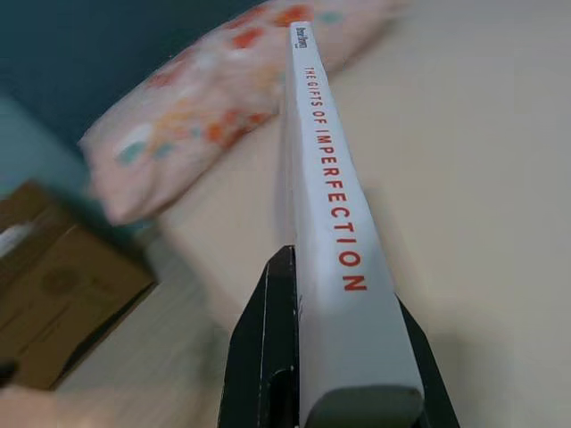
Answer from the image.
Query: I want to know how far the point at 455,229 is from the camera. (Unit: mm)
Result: Depth: 379 millimeters.
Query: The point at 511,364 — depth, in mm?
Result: 285 millimeters from the camera.
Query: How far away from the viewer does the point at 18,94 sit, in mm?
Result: Roughly 810 millimeters.
